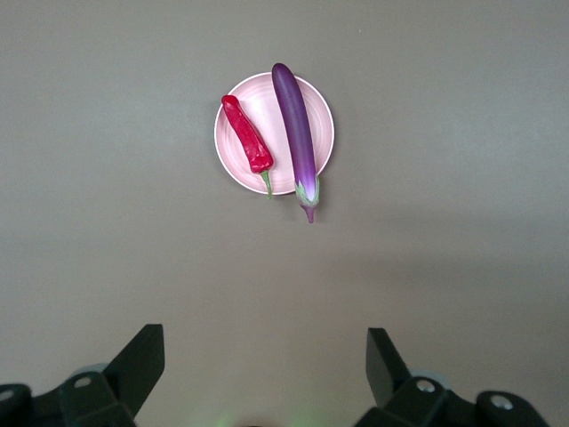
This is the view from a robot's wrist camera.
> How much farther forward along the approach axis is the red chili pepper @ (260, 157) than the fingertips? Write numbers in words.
Forty-one centimetres
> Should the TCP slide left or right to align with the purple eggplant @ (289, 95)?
Right
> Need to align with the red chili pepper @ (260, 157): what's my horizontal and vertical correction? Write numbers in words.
Left: three centimetres and up: twelve centimetres
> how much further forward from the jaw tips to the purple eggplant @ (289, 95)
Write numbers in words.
Thirty-eight centimetres
